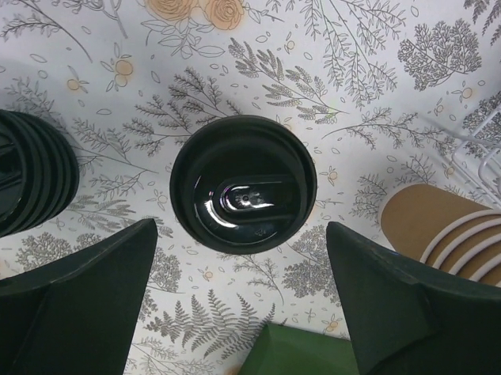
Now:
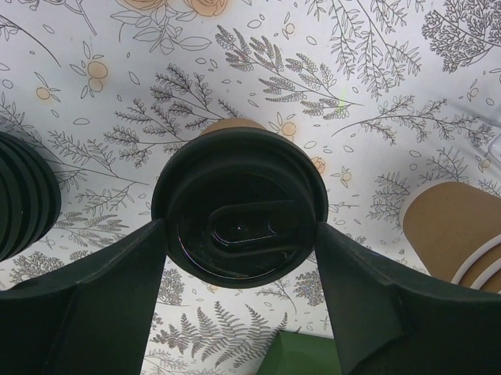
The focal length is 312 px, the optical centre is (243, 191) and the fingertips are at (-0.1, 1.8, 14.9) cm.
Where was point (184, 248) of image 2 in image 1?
[196, 211]
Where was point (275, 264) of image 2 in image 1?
[272, 232]
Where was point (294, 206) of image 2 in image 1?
[291, 181]
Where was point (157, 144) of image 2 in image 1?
[169, 136]
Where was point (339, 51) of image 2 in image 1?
[331, 67]
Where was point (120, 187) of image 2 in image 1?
[132, 173]
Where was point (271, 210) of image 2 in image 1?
[272, 184]
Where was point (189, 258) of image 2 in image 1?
[200, 222]
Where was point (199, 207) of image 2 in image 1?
[214, 176]
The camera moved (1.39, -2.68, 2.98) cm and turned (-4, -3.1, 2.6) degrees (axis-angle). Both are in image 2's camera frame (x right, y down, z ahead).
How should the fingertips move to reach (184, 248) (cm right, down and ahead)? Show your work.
In image 1: (196, 211)
Lens distortion: small
Corrected for the turn = (196, 211) rotated by (4, 3.1, -2.6) degrees = (214, 191)
Parallax in y = 191 - 248 = -57 px
Pixels from centre = 191 - 191 = 0 px
Depth = (focal length · move down - pixels from centre · move ahead) / parallax = (312 · (-2.68) - 0 · 2.98) / (-57) = (-836.16 - 0) / (-57) = -836.16 / (-57) = 14.7 cm
Right of the camera = (x - centre x) · depth / focal length = (184 - 243) · 14.7 / 312 = -2.8 cm
Down from the camera = (y - centre y) · depth / focal length = (248 - 191) · 14.7 / 312 = 2.7 cm
From the fingertips = (right, down, depth) - fingertips = (-2.8, 2.7, 14.7) - (-0.1, 1.8, 14.9) = (-2.7, 0.9, -0.2) cm
Between the fingers? maybe
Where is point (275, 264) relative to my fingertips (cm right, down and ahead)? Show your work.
In image 1: (272, 232)
Lens distortion: small
Corrected for the turn = (272, 232) rotated by (4, 3.1, -2.6) degrees = (290, 208)
Parallax in y = 208 - 264 = -56 px
Pixels from centre = 208 - 191 = 17 px
Depth = (focal length · move down - pixels from centre · move ahead) / parallax = (312 · (-2.68) - 17 · 2.98) / (-56) = (-836.16 - 50.66) / (-56) = -886.82 / (-56) = 15.8 cm
Right of the camera = (x - centre x) · depth / focal length = (275 - 243) · 15.8 / 312 = 1.6 cm
Down from the camera = (y - centre y) · depth / focal length = (264 - 191) · 15.8 / 312 = 3.7 cm
From the fingertips = (right, down, depth) - fingertips = (1.6, 3.7, 15.8) - (-0.1, 1.8, 14.9) = (1.7, 1.9, 0.9) cm
Between the fingers? no
